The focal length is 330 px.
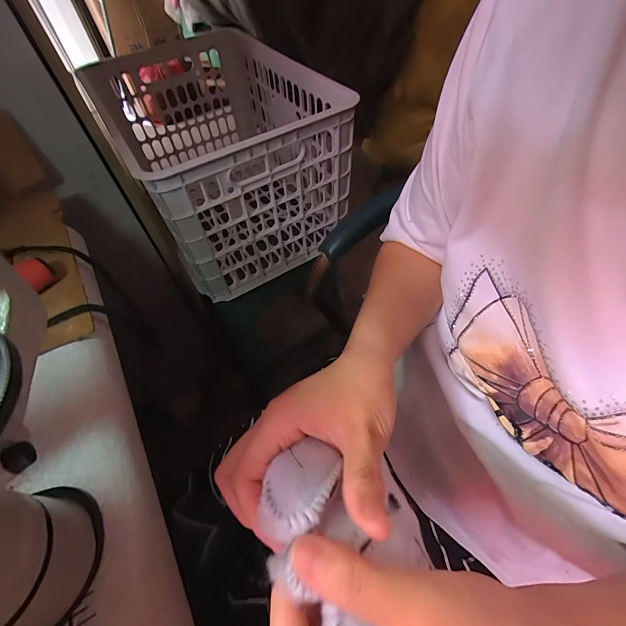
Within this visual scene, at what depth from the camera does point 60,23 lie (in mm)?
1482

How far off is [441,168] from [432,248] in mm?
77

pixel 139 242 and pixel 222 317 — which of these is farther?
pixel 222 317

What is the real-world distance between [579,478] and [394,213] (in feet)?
0.847

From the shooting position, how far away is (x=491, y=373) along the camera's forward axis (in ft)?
0.818

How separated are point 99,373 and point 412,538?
0.253m

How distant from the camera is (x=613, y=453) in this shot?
18.5 centimetres

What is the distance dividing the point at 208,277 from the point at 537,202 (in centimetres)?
49.4

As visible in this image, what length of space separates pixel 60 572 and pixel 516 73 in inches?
13.39

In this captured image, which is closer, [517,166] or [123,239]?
[517,166]

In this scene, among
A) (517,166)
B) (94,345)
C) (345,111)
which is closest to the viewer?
(517,166)

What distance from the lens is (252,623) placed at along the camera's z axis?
0.316 meters

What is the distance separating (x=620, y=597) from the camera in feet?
0.592

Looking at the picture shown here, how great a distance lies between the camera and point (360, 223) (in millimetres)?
424

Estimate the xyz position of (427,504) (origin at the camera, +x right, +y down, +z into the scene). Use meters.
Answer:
(0.119, 0.199, 0.342)

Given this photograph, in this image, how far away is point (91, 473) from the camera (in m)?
0.209

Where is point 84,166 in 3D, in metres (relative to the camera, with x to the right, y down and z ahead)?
(-0.315, -0.202, 0.456)

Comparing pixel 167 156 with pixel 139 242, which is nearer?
pixel 139 242

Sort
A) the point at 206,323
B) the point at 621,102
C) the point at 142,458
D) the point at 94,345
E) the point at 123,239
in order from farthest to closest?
the point at 206,323 > the point at 123,239 > the point at 94,345 > the point at 142,458 > the point at 621,102

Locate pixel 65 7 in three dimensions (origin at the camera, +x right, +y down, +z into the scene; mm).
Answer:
(-1177, -1453, 1567)

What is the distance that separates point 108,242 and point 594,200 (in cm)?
62.6

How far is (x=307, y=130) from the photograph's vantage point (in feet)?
1.532

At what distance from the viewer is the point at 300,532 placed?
14.1cm
